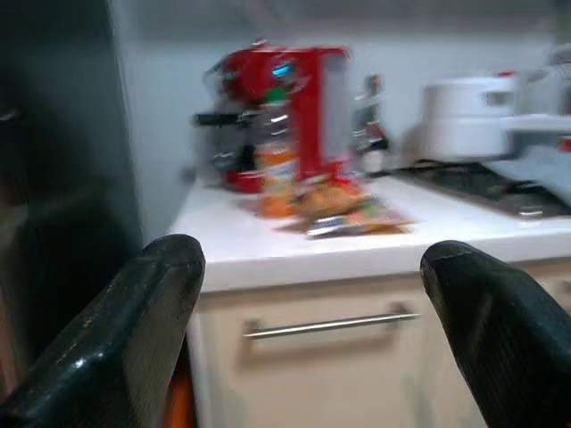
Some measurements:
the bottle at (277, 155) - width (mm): 56
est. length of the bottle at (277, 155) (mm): 178
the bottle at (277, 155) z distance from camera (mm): 496
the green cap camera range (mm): 500
